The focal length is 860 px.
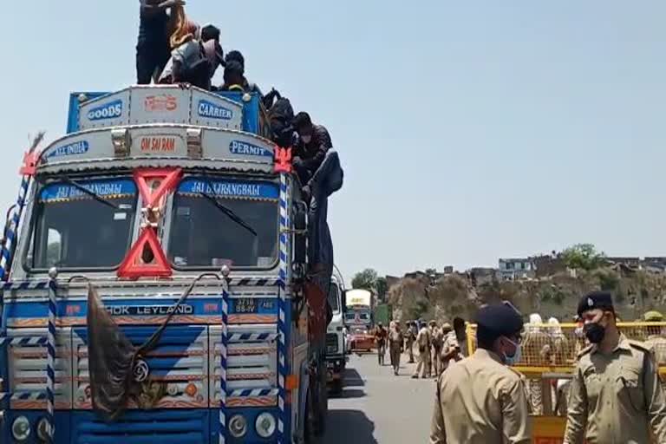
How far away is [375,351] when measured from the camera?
4859 cm

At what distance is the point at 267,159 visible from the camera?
8055 mm

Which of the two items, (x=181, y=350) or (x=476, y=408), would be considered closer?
(x=476, y=408)

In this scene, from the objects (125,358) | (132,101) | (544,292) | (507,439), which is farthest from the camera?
(544,292)

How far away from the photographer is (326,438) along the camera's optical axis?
540 inches

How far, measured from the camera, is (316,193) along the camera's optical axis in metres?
10.4

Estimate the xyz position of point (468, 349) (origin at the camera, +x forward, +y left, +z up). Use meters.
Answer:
(9.25, -1.46, -1.38)

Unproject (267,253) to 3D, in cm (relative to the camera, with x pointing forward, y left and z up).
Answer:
(774, 59, -29)

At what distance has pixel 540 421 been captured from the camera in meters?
7.68

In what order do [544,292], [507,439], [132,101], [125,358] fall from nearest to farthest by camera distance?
[507,439] < [125,358] < [132,101] < [544,292]

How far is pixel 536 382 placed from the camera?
25.4ft

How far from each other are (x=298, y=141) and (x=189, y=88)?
8.84ft

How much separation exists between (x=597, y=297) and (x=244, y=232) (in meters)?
3.38

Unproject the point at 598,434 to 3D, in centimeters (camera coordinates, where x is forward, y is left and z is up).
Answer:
(538, -167, -133)

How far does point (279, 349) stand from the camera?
7207mm

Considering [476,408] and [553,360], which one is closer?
[476,408]

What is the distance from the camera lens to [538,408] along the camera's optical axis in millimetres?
7789

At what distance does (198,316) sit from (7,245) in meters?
1.98

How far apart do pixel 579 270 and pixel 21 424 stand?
66.9 m

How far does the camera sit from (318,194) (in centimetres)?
1047

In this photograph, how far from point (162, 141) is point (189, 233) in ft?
3.10

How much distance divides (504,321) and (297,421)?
431 cm

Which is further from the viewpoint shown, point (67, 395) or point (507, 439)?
point (67, 395)
